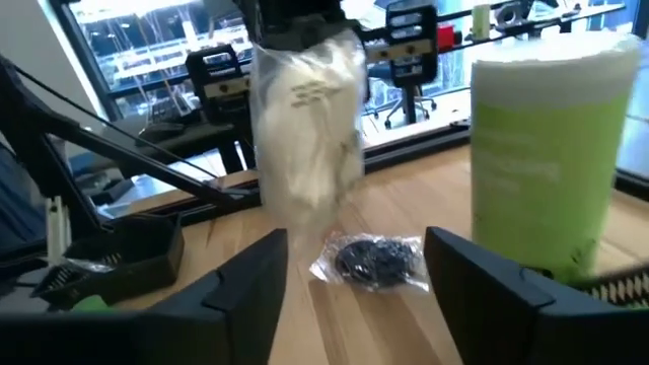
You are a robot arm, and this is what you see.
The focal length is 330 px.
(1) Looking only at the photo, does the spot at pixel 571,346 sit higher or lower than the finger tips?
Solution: lower
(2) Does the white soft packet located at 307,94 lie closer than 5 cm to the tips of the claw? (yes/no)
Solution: no
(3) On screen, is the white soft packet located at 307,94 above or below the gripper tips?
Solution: above
